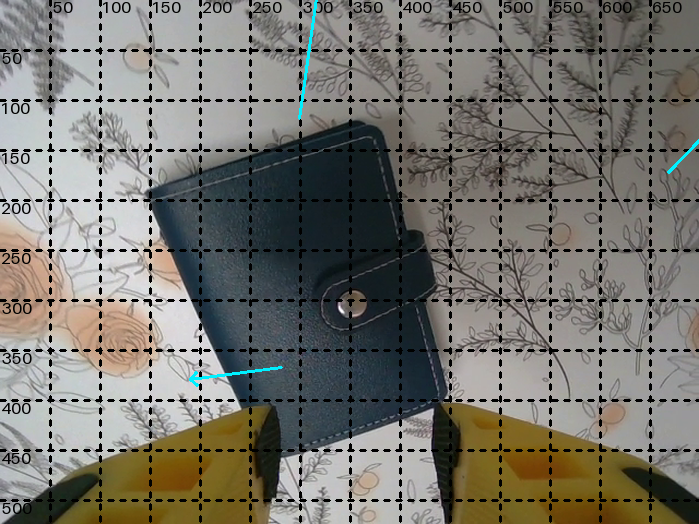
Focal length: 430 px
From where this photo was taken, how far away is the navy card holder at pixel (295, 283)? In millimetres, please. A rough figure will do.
Approximately 139 mm.
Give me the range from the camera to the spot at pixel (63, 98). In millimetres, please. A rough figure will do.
Roughly 131 mm from the viewpoint.
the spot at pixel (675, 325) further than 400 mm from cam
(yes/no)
no
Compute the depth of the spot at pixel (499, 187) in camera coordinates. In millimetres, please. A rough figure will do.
Its depth is about 157 mm.
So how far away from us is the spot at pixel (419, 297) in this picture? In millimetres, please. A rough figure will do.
145 mm.
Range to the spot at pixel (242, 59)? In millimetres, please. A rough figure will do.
Maybe 134 mm.
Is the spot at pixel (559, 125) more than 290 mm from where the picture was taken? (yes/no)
no
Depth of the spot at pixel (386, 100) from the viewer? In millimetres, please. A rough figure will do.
143 mm from the camera.
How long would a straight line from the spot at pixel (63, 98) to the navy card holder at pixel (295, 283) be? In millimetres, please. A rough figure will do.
Estimated: 92 mm.
